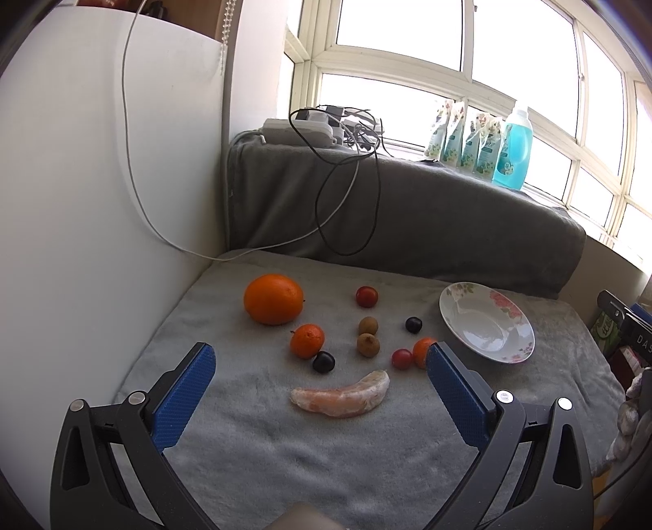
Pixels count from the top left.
Looking at the large orange at (272, 299), how wide is it?
7.5 cm
How far from the camera would you say the small brown fruit at (367, 345) is?
28.0 cm
Measure how far the peeled citrus segment at (354, 400) and the small brown fruit at (367, 345) are from each other.
8.0 cm
